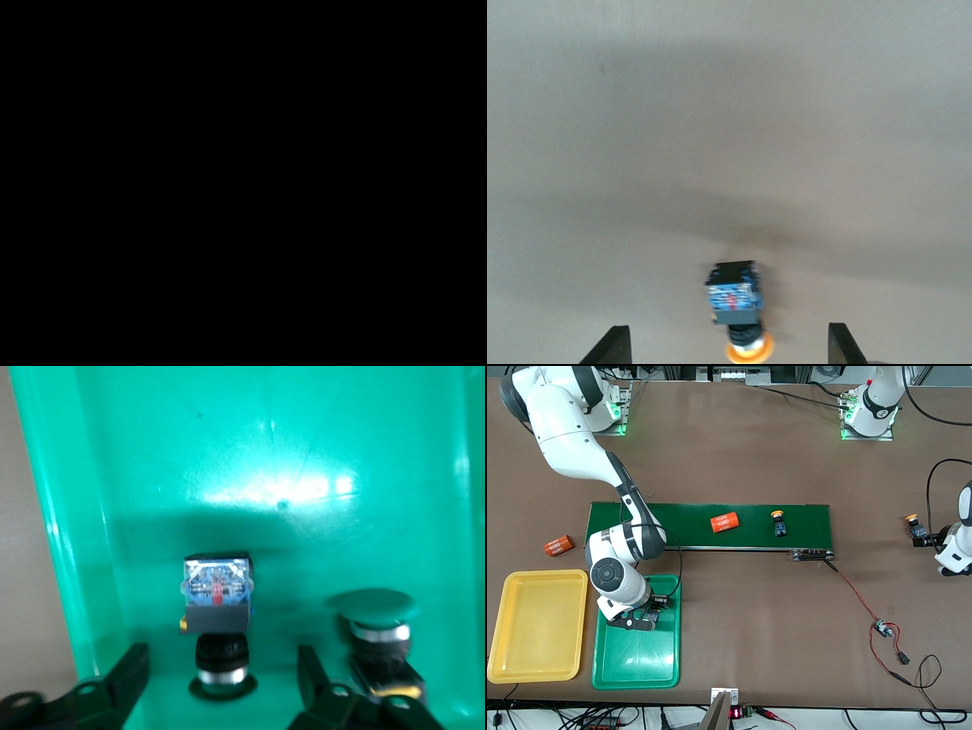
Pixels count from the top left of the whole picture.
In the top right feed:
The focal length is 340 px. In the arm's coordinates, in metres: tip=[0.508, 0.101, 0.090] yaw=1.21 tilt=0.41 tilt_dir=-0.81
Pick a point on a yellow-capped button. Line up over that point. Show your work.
Yellow-capped button: pixel (737, 309)
Going straight down, the gripper lands at: (761, 233)
Error right in the picture ≈ -0.014 m
Error up in the picture ≈ -0.050 m
Picture right, in the arm's axes = (cos(yaw), sin(yaw)) = (cos(1.21), sin(1.21)) = (0.353, 0.936)
Picture up, in the arm's axes = (-sin(yaw), cos(yaw)) = (-0.936, 0.353)
Move = error right * picture right + error up * picture up = -0.014 * (0.353, 0.936) + (-0.050) * (-0.936, 0.353) = (0.042, -0.031) m
New position = tip + move = (0.508, 0.101) + (0.042, -0.031) = (0.550, 0.070) m
Length of the move = sqrt(0.042^2 + (-0.031)^2) = 0.052 m
Lined up before moving (within 0.02 m)? 0.052 >= 0.02, so no
